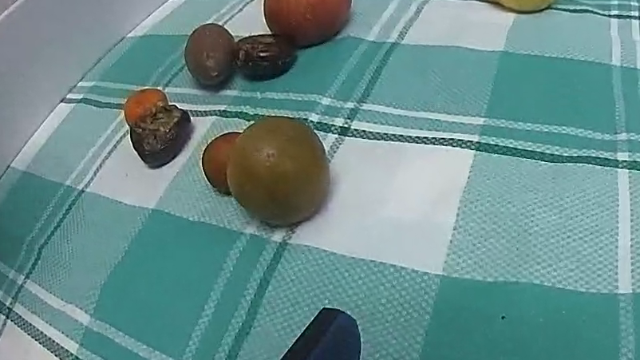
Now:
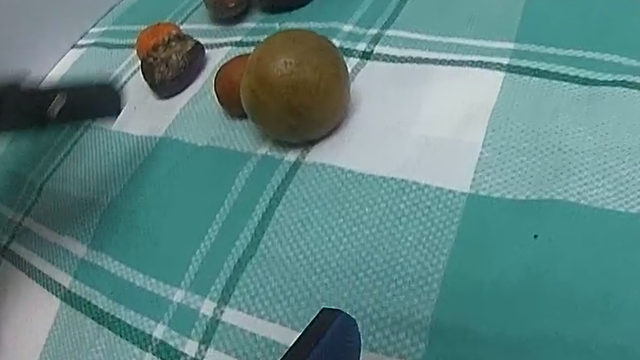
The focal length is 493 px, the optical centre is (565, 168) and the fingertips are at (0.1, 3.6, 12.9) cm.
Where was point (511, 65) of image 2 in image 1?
[481, 143]
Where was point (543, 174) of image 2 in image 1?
[510, 256]
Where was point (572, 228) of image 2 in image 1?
[537, 308]
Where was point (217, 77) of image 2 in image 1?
[204, 154]
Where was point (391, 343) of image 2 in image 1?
out of view
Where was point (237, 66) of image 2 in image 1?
[222, 146]
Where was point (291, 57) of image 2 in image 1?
[273, 149]
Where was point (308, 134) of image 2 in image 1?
[291, 218]
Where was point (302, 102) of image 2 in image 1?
[283, 192]
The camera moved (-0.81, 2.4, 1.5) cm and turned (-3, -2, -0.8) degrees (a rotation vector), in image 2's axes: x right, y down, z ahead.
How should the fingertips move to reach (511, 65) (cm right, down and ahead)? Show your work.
In image 1: (481, 143)
Lens distortion: small
Without the rotation = (481, 143) rotated by (3, 2, 0.8) degrees = (499, 116)
Shift in y = 116 - 65 = 51 px
Pixels from centre = 116 - 168 = -52 px
Depth = (focal length * move down - pixels from centre * move ahead) / shift = (493 * 2.4 - (-52) * 1.5) / 51 = (1183.2 - (-78)) / 51 = 1261.2 / 51 = 24.7 cm
Right of the camera = (x - centre x) * depth / focal length = (511 - 565) * 24.7 / 493 = -2.7 cm
Down from the camera = (y - centre y) * depth / focal length = (65 - 168) * 24.7 / 493 = -5.2 cm
Offset = (right, down, depth) - fingertips = (-2.7, -5.2, 24.7) - (0.1, 3.6, 12.9) = (-2.8, -8.8, 11.8) cm
Between the fingers? no
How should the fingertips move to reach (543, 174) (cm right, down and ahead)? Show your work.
In image 1: (510, 256)
Lens distortion: small
Without the rotation = (510, 256) rotated by (3, 2, 0.8) degrees = (527, 229)
Shift in y = 229 - 174 = 55 px
Pixels from centre = 229 - 168 = 61 px
Depth = (focal length * move down - pixels from centre * move ahead) / shift = (493 * 2.4 - 61 * 1.5) / 55 = (1183.2 - 91.5) / 55 = 1091.7 / 55 = 19.8 cm
Right of the camera = (x - centre x) * depth / focal length = (543 - 565) * 19.8 / 493 = -0.9 cm
Down from the camera = (y - centre y) * depth / focal length = (174 - 168) * 19.8 / 493 = 0.2 cm
Offset = (right, down, depth) - fingertips = (-0.9, 0.2, 19.8) - (0.1, 3.6, 12.9) = (-1.0, -3.4, 6.9) cm
Between the fingers? no
